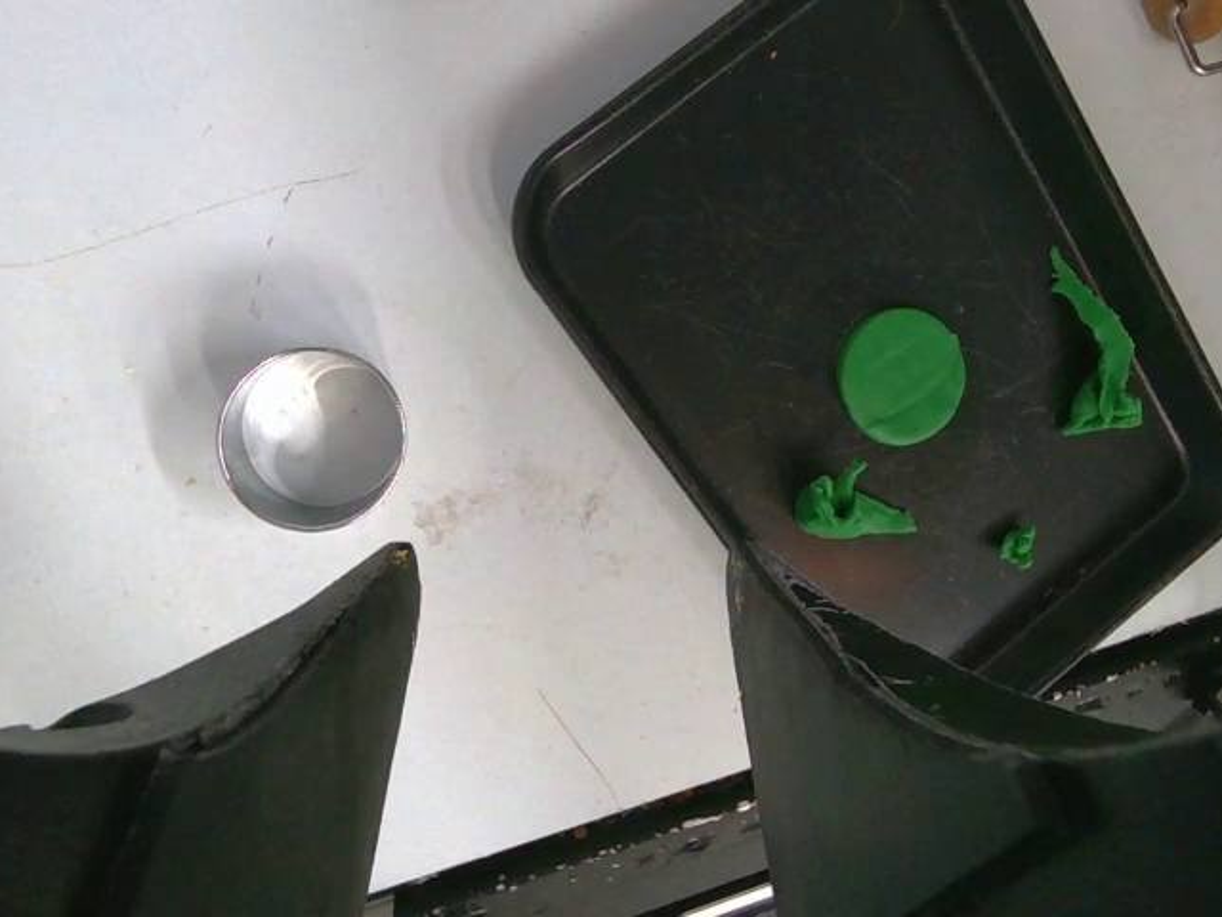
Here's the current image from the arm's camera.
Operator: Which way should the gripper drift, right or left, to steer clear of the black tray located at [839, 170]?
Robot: Left.
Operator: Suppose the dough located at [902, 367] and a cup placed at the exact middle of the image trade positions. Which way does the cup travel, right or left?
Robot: Right.
